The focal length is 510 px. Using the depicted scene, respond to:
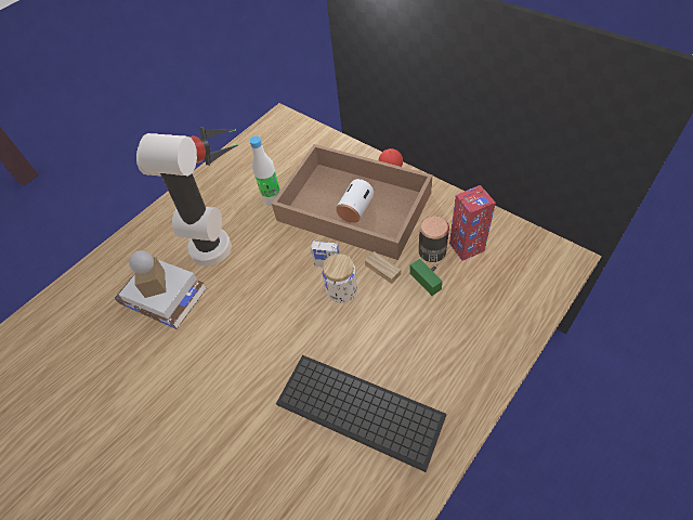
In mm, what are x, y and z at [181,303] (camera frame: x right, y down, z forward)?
(-426, 113, 1314)

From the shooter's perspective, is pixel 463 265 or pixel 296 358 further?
pixel 463 265

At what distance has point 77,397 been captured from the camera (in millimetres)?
1215

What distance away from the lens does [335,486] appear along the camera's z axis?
1.05 metres

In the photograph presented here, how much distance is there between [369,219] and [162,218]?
622mm

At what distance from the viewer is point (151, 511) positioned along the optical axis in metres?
1.05

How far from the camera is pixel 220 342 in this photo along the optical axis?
1.27 meters

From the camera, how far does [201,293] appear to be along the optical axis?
1.35m

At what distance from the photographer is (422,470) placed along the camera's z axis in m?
1.05

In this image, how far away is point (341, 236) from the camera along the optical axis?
1.40 metres

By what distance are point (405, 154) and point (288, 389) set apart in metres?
1.21

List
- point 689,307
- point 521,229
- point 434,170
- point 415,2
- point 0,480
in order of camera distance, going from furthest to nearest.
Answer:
1. point 689,307
2. point 434,170
3. point 415,2
4. point 521,229
5. point 0,480

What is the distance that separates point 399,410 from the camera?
3.656 ft

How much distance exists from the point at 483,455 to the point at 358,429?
1.04m

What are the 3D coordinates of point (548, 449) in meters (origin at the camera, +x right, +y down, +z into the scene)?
(0.765, 0.715, 1.929)

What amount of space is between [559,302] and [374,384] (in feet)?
1.65

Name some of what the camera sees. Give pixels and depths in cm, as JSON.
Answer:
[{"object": "box", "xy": [152, 281], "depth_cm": 125.0}, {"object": "can", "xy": [355, 200], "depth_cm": 140.6}, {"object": "keyboard", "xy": [363, 412], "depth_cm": 111.8}]

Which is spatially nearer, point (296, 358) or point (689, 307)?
point (296, 358)
